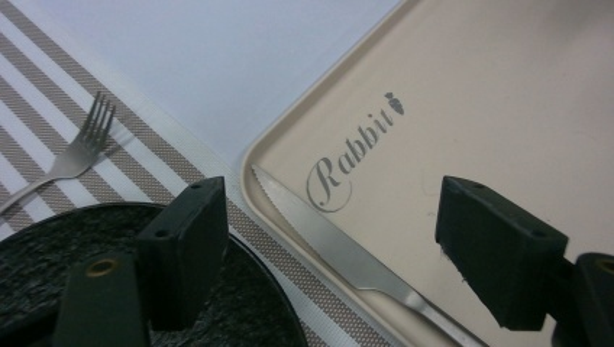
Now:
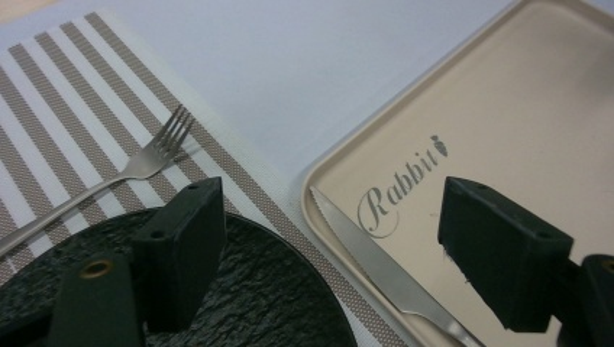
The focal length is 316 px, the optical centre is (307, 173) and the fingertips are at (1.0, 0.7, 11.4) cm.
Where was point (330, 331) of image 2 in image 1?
[275, 320]
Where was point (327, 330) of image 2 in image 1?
[272, 318]
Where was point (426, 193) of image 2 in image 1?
[381, 157]
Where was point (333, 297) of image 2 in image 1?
[275, 282]
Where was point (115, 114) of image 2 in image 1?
[34, 108]
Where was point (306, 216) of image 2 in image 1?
[245, 196]
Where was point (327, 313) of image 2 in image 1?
[270, 300]
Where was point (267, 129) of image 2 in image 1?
[204, 107]
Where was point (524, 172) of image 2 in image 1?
[490, 123]
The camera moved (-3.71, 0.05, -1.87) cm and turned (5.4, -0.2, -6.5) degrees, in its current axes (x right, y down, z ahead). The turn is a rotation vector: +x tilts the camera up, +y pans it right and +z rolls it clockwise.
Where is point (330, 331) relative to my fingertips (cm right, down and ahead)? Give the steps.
Match in image 1: (275, 320)
Lens distortion: small
Without the rotation = (275, 320) rotated by (-5.4, 0.2, 6.5) degrees = (256, 353)
Parallax in x = 256 − 330 = -74 px
Pixels from centre = 256 − 307 = -51 px
Depth = (focal length × move right − pixels from centre × move ahead) ÷ parallax = (316 × (-3.71) − (-51) × (-1.87)) ÷ (-74) = (-1172.36 − 95.37) ÷ (-74) = -1267.73 ÷ (-74) = 17.1 cm
Right of the camera = (x − centre x) × depth ÷ focal length = (330 − 307) × 17.1 ÷ 316 = 1.2 cm
Down from the camera = (y − centre y) × depth ÷ focal length = (331 − 173) × 17.1 ÷ 316 = 8.6 cm
Offset = (right, down, depth) − fingertips = (1.2, 8.6, 17.1) − (1.0, 0.7, 11.4) = (0.2, 7.9, 5.7) cm
Between the fingers? no
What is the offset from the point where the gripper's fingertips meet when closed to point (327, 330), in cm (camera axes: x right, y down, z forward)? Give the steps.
Match in image 1: (272, 318)
Lens distortion: small
Without the rotation = (272, 318) rotated by (-5.4, 0.2, 6.5) degrees = (253, 350)
Parallax in x = 253 − 327 = -74 px
Pixels from centre = 253 − 307 = -54 px
Depth = (focal length × move right − pixels from centre × move ahead) ÷ parallax = (316 × (-3.71) − (-54) × (-1.87)) ÷ (-74) = (-1172.36 − 100.98) ÷ (-74) = -1273.34 ÷ (-74) = 17.2 cm
Right of the camera = (x − centre x) × depth ÷ focal length = (327 − 307) × 17.2 ÷ 316 = 1.1 cm
Down from the camera = (y − centre y) × depth ÷ focal length = (330 − 173) × 17.2 ÷ 316 = 8.5 cm
Offset = (right, down, depth) − fingertips = (1.1, 8.5, 17.2) − (1.0, 0.7, 11.4) = (0.1, 7.8, 5.8) cm
Between the fingers? no
